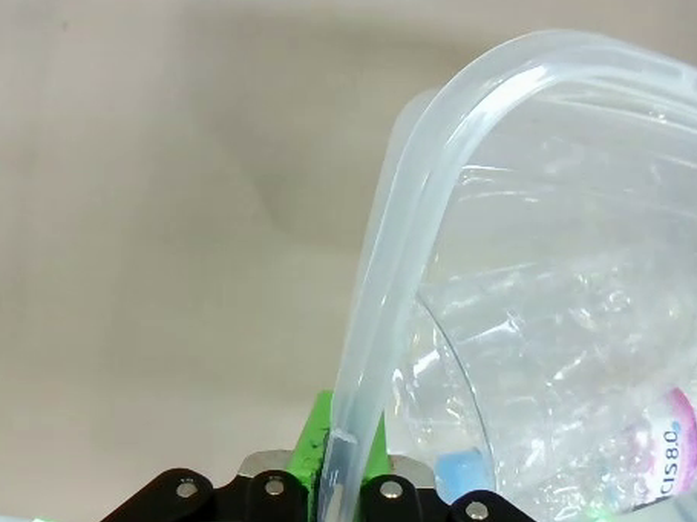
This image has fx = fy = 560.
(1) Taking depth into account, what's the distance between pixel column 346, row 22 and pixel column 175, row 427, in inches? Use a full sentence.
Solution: The straight-line distance between pixel column 346, row 22 and pixel column 175, row 427 is 10.6 inches.
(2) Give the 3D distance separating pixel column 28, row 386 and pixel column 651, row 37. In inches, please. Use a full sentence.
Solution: From pixel column 28, row 386 to pixel column 651, row 37 it is 19.3 inches.
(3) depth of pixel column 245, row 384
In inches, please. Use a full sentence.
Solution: Seen from the camera, pixel column 245, row 384 lies at a depth of 13.5 inches.
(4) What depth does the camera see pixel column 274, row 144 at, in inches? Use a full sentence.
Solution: Looking through the camera, pixel column 274, row 144 is about 11.7 inches away.
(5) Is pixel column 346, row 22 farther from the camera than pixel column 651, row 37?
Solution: Nope
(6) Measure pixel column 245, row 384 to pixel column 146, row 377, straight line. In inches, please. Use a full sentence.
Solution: The vector from pixel column 245, row 384 to pixel column 146, row 377 has a length of 2.5 inches.
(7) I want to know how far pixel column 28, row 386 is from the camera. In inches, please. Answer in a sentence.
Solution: The camera's distance to pixel column 28, row 386 comes out to 11.5 inches.
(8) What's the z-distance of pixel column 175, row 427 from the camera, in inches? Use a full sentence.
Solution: From the viewpoint of this photo, pixel column 175, row 427 is 13.2 inches away.
